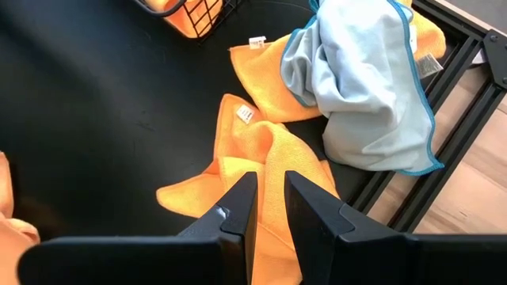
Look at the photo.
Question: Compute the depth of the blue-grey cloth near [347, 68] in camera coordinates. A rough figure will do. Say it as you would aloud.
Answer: twenty-seven centimetres

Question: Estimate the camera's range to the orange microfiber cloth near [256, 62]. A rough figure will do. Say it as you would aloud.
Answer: thirty-five centimetres

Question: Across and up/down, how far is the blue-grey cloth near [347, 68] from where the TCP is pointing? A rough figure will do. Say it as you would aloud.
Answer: nine centimetres right; three centimetres up

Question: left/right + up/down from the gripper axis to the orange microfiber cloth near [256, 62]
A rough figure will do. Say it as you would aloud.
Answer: one centimetre left; three centimetres up

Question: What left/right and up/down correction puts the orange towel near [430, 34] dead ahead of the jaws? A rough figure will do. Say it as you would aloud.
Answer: twenty-two centimetres right; seven centimetres up

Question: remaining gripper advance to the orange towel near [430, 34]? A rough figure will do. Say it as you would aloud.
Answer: twenty-six centimetres

